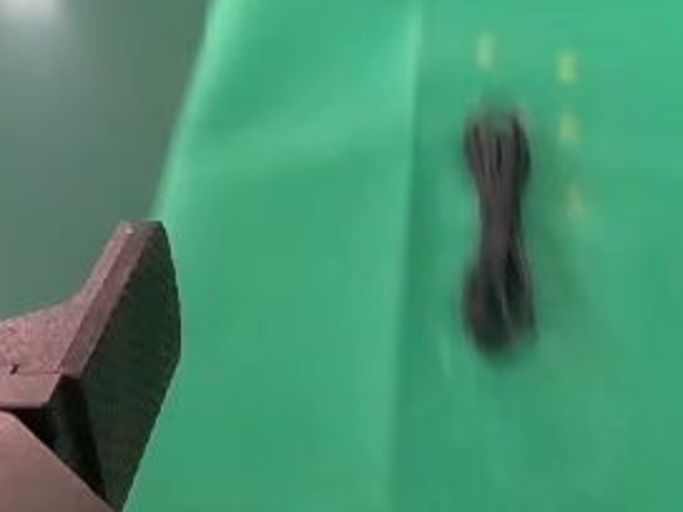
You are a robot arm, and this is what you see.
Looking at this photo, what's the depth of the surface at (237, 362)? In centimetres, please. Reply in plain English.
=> From where the picture was taken, the surface at (237, 362) is about 59.7 centimeters away.
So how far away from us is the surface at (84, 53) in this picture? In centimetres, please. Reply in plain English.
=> In this image, the depth of the surface at (84, 53) is roughly 71.3 centimeters.
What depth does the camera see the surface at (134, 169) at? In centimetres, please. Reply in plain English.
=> The surface at (134, 169) appears at a camera distance of 66.5 centimeters.
